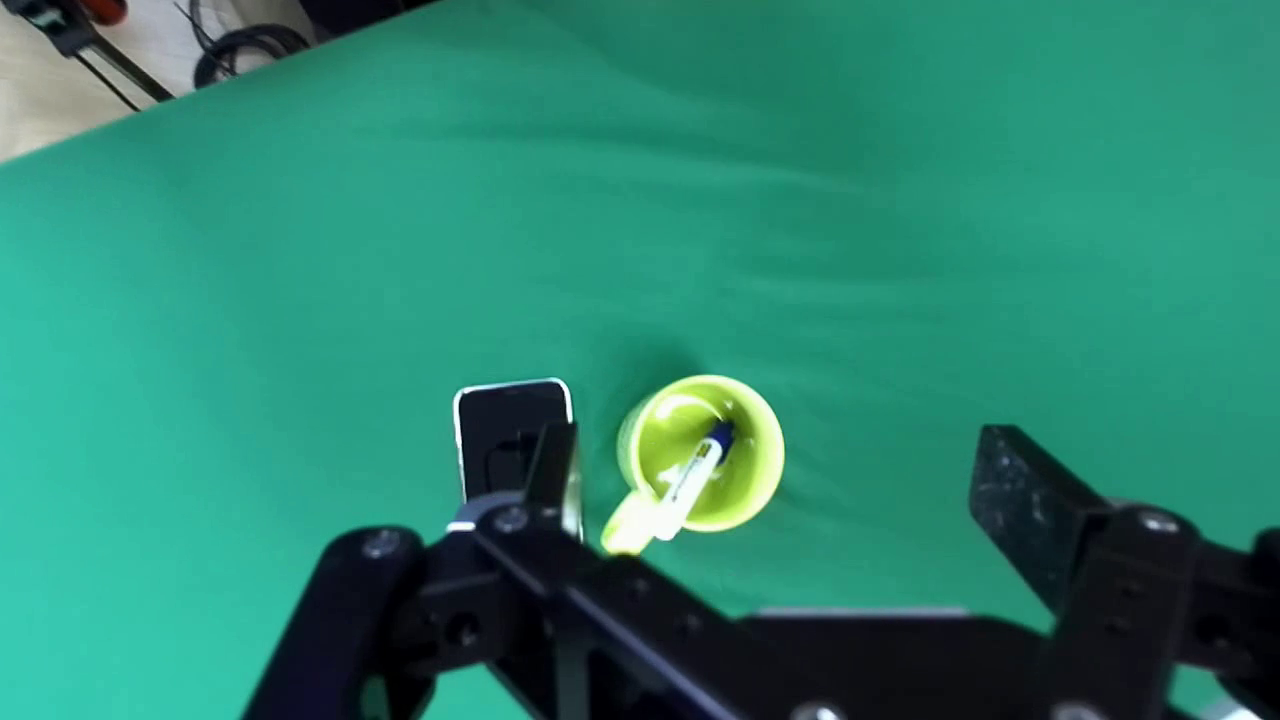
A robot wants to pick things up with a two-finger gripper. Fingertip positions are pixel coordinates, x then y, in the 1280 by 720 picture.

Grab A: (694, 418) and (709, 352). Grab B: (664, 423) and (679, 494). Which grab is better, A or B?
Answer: A

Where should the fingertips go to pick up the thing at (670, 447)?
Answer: [[652, 381], [692, 537]]

